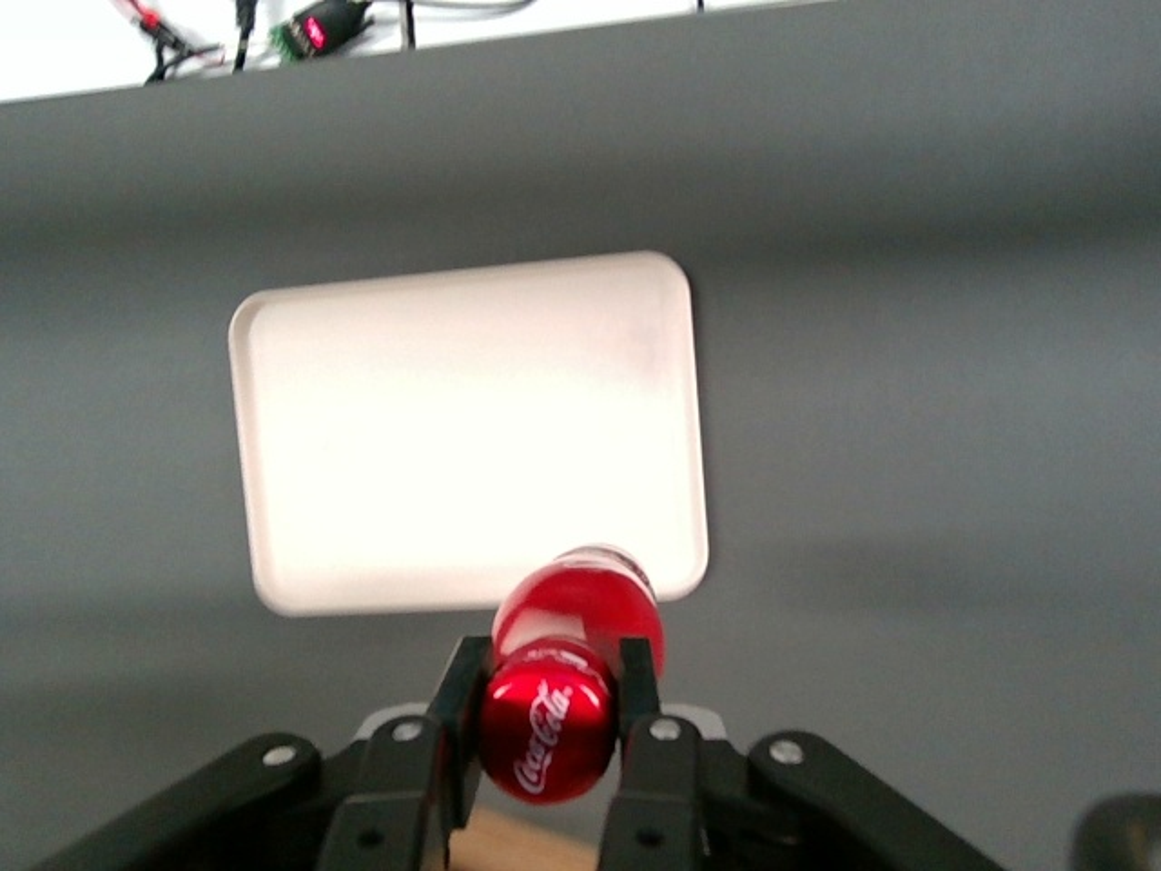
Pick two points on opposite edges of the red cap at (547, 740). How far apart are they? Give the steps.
Physical span ≈ 3.0 cm
Edge pixels: (547, 639), (547, 802)
Span in pixels = 802 - 639 = 163 px
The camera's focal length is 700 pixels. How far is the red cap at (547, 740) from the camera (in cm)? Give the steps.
Distance from the camera = focal length × physical span / span in pixels = 700 × 3.0 / 163 = 12.9 cm
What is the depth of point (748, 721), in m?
0.56
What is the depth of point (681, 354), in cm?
54.5
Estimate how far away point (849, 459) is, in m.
0.54
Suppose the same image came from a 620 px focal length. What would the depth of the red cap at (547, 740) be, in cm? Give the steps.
Distance from the camera = focal length × physical span / span in pixels = 620 × 3.0 / 163 = 11.4 cm
